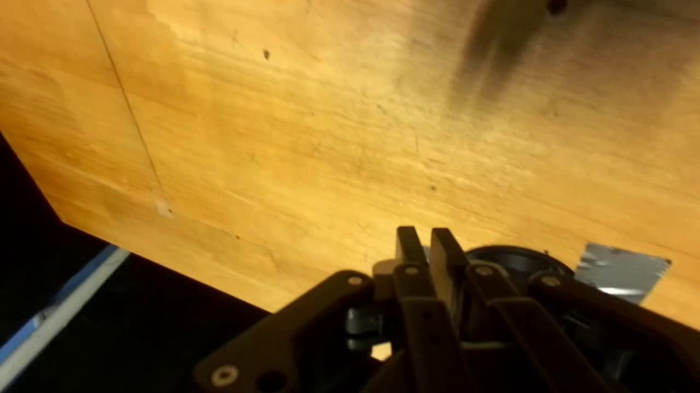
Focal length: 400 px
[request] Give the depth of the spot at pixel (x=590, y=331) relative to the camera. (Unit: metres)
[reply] 0.101 m
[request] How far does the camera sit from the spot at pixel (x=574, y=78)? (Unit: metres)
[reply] 0.205 m
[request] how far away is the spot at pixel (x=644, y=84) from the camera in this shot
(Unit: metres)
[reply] 0.196 m
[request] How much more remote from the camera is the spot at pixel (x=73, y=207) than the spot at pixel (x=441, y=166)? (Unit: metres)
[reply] 0.302 m
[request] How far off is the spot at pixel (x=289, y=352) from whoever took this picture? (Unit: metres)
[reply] 0.083 m
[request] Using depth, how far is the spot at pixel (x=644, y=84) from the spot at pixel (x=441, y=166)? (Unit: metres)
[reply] 0.118 m
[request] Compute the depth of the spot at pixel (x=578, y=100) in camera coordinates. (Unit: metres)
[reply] 0.212 m
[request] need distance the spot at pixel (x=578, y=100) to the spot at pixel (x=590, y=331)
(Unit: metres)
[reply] 0.152 m
